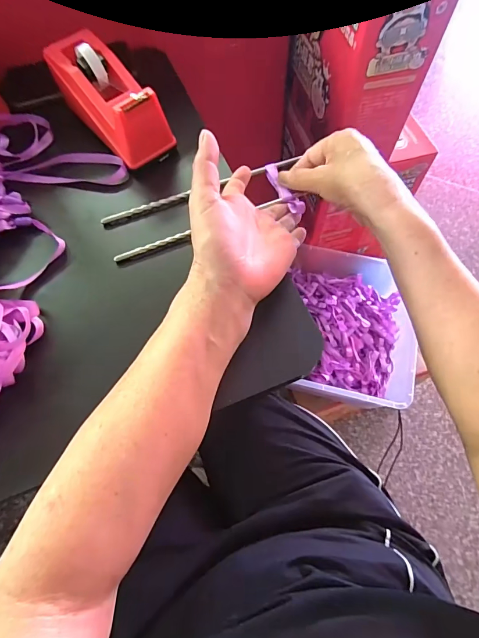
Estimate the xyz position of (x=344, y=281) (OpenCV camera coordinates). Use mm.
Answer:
(232, -83, 808)

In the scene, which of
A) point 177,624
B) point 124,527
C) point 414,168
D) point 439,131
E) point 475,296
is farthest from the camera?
point 439,131

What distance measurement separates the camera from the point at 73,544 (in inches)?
8.19

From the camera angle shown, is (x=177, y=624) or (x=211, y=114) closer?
(x=177, y=624)

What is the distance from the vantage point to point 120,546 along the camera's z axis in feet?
0.73

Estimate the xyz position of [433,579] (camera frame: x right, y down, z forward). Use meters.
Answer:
(0.215, 0.288, 0.405)

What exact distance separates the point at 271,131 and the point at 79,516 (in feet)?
2.61

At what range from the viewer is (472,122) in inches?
64.01

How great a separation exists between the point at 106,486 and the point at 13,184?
340 mm

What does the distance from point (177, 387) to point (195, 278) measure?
7.9 cm

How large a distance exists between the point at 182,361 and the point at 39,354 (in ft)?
0.54

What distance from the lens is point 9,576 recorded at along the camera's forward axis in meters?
0.20

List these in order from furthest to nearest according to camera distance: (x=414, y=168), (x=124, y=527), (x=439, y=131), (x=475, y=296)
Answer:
(x=439, y=131)
(x=414, y=168)
(x=475, y=296)
(x=124, y=527)

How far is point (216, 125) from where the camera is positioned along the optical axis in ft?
2.56

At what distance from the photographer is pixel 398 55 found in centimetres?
44.2

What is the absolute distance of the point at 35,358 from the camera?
0.33 m

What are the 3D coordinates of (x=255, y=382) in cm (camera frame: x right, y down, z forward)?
(1.4, 5.4, 31.3)

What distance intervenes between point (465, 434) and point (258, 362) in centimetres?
18.4

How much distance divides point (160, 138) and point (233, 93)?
17.96 inches

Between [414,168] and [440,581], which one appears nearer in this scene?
[440,581]

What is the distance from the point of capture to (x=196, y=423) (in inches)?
10.20

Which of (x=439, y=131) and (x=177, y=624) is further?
(x=439, y=131)

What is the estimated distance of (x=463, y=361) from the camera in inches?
11.38
